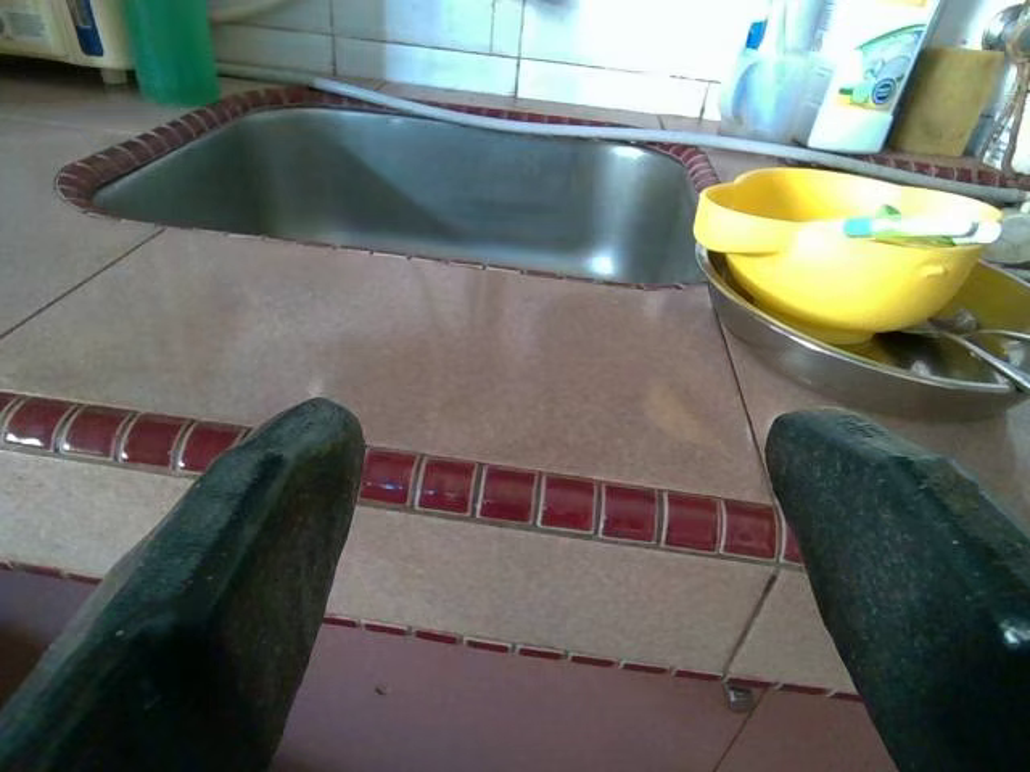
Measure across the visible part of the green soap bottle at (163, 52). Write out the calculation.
Actual span ≈ 5.9 cm
Edges: (134, 56), (210, 46)
Span in pixels = √((210 - 134)² + (56 - 46)²) = 77 px
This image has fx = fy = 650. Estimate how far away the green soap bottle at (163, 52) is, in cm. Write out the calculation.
Depth = focal length × actual span / span in pixels = 650 × 5.9 / 77 = 49.8 cm
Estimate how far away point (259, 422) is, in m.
0.225
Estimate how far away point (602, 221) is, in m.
0.640
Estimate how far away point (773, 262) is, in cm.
28.0
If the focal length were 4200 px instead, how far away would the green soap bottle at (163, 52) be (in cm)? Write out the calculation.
Depth = focal length × actual span / span in pixels = 4200 × 5.9 / 77 = 321.8 cm
